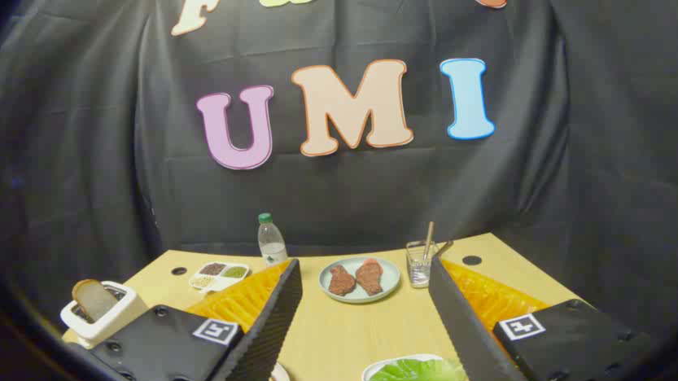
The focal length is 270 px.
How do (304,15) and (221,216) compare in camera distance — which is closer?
(304,15)

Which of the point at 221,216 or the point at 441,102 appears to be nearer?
the point at 441,102

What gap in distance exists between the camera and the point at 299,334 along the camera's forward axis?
481mm

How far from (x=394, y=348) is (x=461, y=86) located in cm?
86.9

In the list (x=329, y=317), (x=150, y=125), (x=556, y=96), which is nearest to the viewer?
(x=329, y=317)

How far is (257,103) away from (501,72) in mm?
863

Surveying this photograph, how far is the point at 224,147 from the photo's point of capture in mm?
862

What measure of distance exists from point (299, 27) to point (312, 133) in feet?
1.41

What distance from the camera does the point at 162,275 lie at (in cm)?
68.6

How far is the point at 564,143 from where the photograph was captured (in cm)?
74.4

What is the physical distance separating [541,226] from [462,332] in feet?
3.57

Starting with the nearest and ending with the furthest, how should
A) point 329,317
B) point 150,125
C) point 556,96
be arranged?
1. point 329,317
2. point 556,96
3. point 150,125

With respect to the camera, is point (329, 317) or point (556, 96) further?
point (556, 96)

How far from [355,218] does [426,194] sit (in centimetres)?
26.2

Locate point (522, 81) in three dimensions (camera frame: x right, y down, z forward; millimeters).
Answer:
(646, -428, 706)

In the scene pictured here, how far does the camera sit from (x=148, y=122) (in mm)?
833

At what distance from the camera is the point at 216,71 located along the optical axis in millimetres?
795

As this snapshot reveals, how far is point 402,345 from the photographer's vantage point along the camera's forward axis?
419mm

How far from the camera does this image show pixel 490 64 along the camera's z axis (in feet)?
2.36

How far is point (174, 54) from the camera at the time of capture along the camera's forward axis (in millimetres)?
775

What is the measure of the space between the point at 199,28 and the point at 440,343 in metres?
1.32

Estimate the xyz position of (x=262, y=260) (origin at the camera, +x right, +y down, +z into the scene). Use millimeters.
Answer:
(-256, 270, 837)

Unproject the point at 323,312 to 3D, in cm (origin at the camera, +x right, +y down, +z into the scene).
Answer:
(-4.3, 32.3, 55.8)
